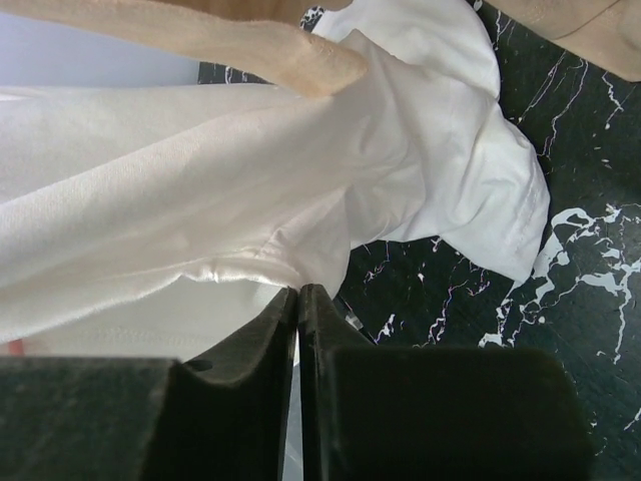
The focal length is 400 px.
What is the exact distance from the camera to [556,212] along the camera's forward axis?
234mm

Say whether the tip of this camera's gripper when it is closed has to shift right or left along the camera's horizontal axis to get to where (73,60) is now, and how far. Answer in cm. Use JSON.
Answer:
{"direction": "left", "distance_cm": 35.8}

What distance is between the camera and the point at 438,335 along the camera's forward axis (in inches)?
12.73

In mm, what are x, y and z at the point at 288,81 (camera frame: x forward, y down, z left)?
(155, -64, 13)

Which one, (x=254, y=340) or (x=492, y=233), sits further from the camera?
(x=492, y=233)

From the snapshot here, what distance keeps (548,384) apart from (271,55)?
140mm

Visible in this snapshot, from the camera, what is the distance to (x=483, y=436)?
0.099 ft

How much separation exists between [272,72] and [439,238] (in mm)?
201

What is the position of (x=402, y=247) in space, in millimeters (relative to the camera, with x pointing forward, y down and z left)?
(339, 2, -70)

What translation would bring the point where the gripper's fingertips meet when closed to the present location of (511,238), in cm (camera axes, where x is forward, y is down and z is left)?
(9.3, -2.0, -12.5)

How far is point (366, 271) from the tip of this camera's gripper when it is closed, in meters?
0.240

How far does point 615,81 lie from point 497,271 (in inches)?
4.90

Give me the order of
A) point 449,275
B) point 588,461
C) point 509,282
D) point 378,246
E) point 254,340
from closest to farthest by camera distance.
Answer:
point 588,461 → point 254,340 → point 509,282 → point 449,275 → point 378,246

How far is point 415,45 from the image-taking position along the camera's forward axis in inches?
10.88

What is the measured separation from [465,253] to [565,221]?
0.067 metres

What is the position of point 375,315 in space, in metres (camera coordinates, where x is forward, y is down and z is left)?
(0.384, 0.069, -0.052)

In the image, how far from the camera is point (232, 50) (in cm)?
13.6

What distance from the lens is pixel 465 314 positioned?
0.981 ft

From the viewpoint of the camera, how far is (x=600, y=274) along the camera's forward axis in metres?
0.220

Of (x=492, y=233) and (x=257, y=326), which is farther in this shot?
(x=492, y=233)

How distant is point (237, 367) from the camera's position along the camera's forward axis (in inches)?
2.72

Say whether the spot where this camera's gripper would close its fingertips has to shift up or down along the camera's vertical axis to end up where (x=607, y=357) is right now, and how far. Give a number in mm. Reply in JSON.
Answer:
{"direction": "down", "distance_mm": 48}

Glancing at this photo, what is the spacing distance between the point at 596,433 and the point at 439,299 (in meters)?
0.297

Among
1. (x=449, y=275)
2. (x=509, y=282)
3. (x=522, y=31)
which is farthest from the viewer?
(x=449, y=275)

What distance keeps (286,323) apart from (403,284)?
251 millimetres

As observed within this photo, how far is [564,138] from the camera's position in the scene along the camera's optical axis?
8.81 inches

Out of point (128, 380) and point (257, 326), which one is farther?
point (257, 326)
